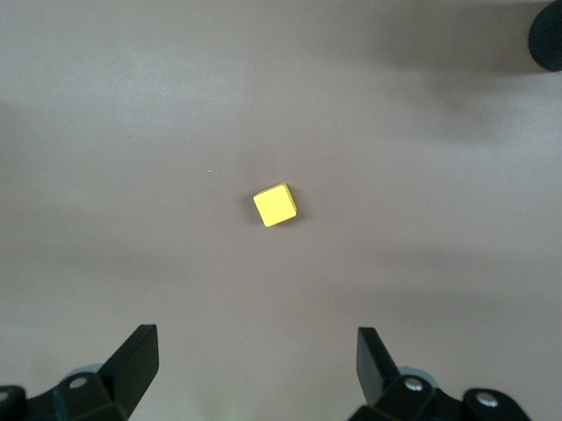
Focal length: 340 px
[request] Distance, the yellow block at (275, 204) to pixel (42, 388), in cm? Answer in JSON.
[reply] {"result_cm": 57.9}
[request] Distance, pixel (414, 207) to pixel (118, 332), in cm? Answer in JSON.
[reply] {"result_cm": 55.5}
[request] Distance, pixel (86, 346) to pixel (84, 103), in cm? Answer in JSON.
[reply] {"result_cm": 42.9}
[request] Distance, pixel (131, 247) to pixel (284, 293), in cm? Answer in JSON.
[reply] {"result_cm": 27.2}
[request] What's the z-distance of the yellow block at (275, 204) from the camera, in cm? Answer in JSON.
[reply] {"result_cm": 49.8}
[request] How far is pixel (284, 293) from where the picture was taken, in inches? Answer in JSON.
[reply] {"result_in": 22.6}
